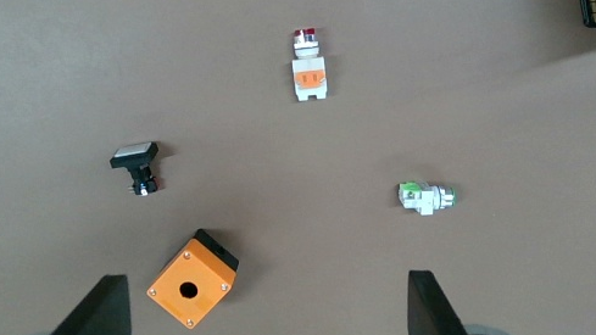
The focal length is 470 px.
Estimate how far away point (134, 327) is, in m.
0.64
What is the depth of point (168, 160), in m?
0.59
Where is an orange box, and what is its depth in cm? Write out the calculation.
Location: (198, 277)
Edges: (172, 260), (219, 300)
Span in the image = √((219 - 172)² + (300 - 260)²) = 62 px
Physical span ≈ 7.4 cm
Distance from the camera = focal length · physical span / span in the image = 470 · 7.4 / 62 = 56.1 cm
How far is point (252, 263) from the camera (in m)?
0.62
